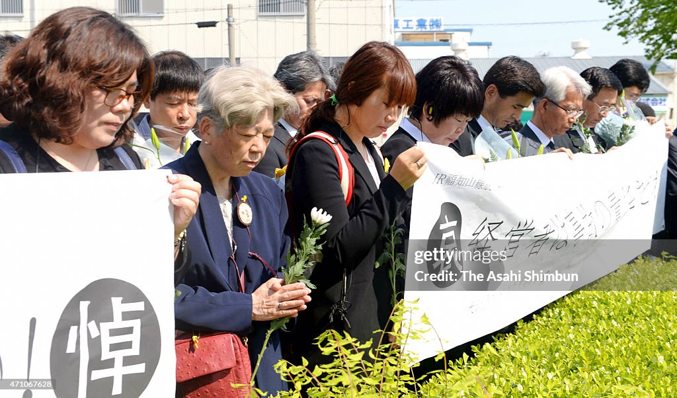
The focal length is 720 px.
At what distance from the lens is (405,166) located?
3.02 m

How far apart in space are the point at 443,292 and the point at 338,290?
60 cm

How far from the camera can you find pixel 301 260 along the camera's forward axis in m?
2.73

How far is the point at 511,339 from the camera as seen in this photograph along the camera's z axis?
11.4 ft

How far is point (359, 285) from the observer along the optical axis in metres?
3.11

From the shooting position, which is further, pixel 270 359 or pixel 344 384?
pixel 270 359

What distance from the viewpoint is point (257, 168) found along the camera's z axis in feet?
15.0

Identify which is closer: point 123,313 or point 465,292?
point 123,313

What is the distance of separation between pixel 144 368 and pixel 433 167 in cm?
162

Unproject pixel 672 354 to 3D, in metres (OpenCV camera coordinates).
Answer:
(1.43, 0.67, 3.10)

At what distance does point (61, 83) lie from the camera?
7.06ft

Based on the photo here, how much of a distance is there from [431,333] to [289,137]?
215 centimetres

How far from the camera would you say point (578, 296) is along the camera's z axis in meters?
4.28

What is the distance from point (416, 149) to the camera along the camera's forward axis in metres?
3.09

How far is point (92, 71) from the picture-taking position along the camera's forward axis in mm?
2197

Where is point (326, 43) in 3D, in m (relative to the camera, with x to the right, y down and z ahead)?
(-0.43, -5.75, 26.81)

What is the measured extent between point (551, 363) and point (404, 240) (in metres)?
0.84

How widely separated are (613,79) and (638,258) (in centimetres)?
174

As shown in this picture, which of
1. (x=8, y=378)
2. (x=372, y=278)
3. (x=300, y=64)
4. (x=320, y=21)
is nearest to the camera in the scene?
(x=8, y=378)

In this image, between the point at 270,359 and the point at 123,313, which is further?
the point at 270,359

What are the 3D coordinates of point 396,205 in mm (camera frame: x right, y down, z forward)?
(239, 26, 2984)

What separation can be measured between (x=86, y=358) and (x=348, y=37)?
25.3m

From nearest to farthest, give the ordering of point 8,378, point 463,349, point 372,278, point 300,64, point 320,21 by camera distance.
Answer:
point 8,378, point 372,278, point 463,349, point 300,64, point 320,21
